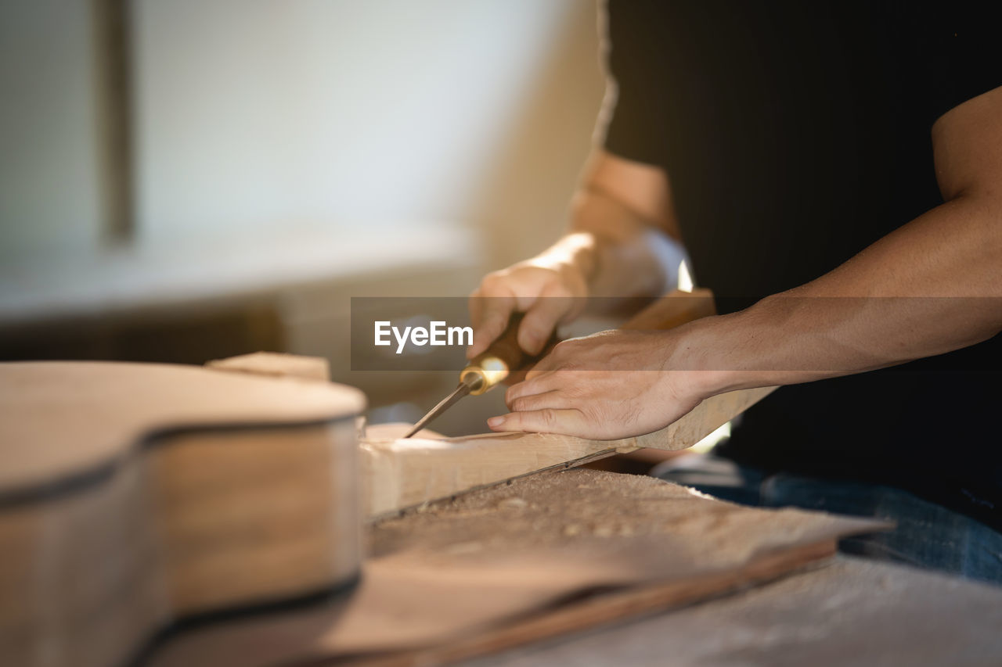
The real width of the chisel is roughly 3.1 centimetres.
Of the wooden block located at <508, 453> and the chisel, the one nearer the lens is the wooden block.
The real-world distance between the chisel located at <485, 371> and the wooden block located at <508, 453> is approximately 19.2 centimetres.
